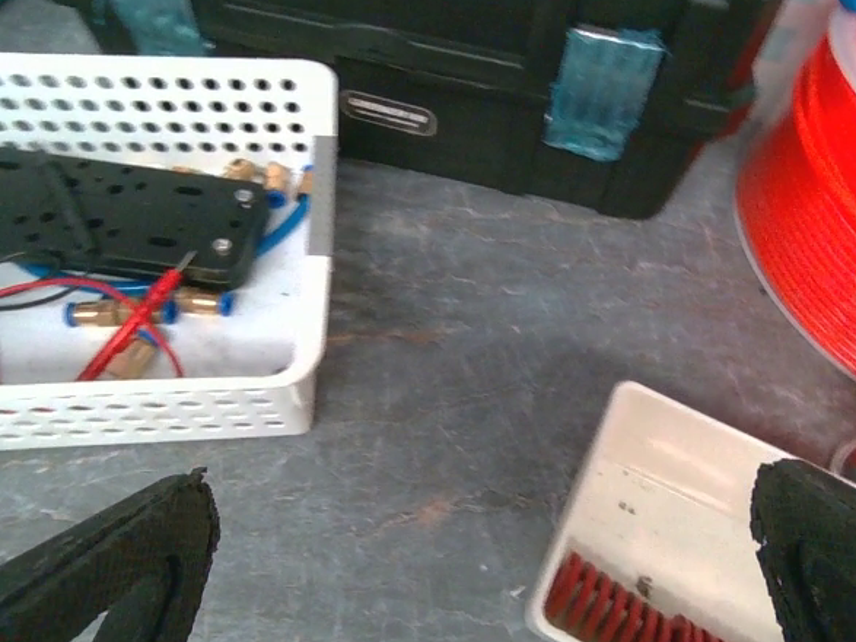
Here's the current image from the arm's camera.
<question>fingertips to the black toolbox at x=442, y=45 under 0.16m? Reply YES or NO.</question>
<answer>NO</answer>
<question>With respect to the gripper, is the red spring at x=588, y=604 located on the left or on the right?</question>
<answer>right</answer>
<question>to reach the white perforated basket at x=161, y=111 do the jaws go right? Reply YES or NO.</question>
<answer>NO</answer>
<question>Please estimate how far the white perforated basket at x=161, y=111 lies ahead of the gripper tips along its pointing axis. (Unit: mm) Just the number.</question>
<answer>293</answer>
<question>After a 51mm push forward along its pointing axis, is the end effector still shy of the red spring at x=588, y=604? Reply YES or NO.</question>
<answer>YES</answer>
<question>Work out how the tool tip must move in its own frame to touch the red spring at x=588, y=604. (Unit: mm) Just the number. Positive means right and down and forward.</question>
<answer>[55, 155, 93]</answer>
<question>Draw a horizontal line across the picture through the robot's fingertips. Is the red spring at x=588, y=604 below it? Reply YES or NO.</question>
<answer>YES</answer>
